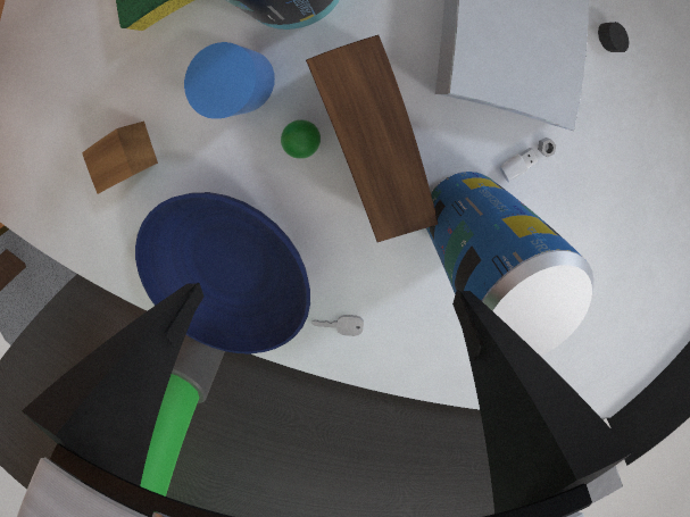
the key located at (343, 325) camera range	274 mm
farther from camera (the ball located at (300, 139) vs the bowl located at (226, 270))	the bowl
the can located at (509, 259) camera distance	104 mm
